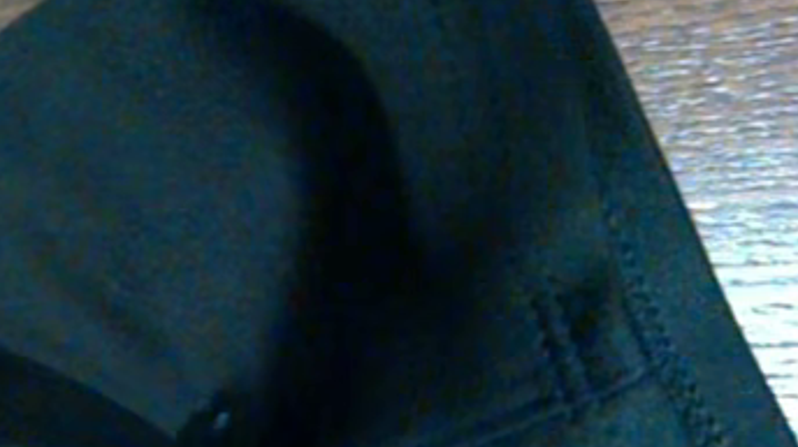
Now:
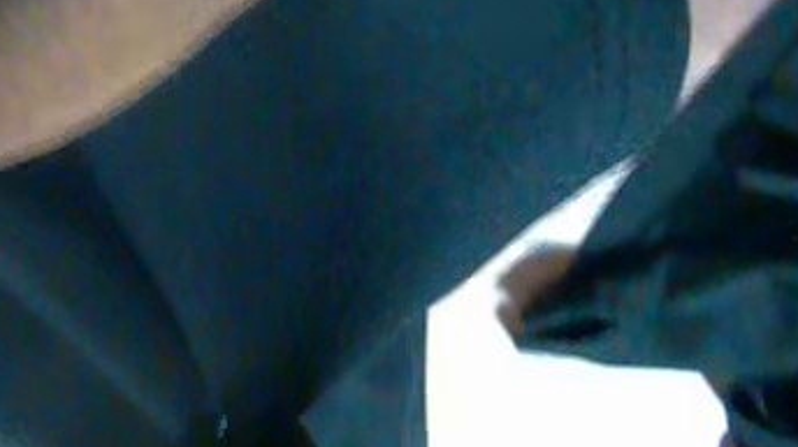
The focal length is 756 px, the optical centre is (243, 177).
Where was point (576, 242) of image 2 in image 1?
out of view
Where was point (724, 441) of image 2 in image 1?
out of view
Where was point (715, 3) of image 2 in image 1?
out of view
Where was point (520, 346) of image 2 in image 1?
out of view
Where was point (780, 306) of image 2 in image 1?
out of view
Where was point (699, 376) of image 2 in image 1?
out of view
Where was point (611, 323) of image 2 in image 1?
out of view
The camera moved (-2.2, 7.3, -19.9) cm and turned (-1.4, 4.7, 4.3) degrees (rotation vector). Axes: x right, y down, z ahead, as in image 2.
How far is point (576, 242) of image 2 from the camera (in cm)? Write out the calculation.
Match in image 1: out of view, so can't triangulate
Estimated depth: about 30.3 cm
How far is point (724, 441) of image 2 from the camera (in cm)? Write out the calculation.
Match in image 1: out of view, so can't triangulate
Estimated depth: about 31.3 cm
